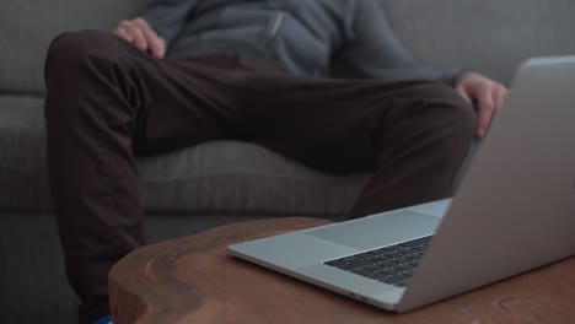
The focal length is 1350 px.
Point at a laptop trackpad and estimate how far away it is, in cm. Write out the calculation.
Pixel: (380, 230)
Endpoints: (306, 233), (440, 221)
Size in pixels = √((440 - 306)² + (233 - 221)²) = 135 px
Real size ≈ 15.0 cm
Distance from the camera = focal length · real size / size in pixels = 1350 · 15.0 / 135 = 150.0 cm
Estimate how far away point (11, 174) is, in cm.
213.1
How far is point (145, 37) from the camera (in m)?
2.260
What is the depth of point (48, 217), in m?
2.160
